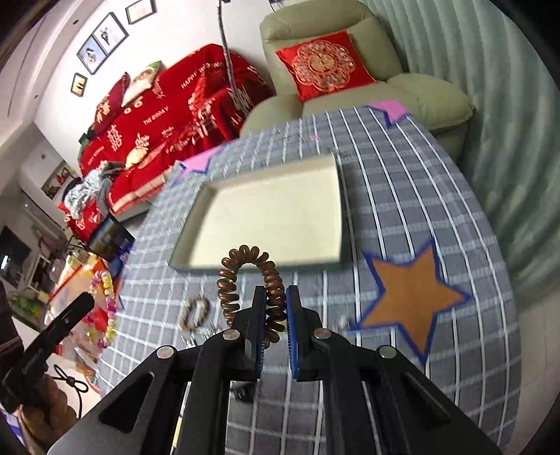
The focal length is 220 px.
Prompt: In three-dimensional space, how far apart are the desk near 438,217 and the spot at pixel 400,117?
Response: ~311 mm

Prompt: Point to an orange star.
Response: 410,301

Prompt: Estimate depth: the counter near 403,196.
Response: ~284 mm

Prompt: Find the shallow grey tray and give the pixel.
Response: 269,217

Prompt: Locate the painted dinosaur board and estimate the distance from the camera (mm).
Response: Not found

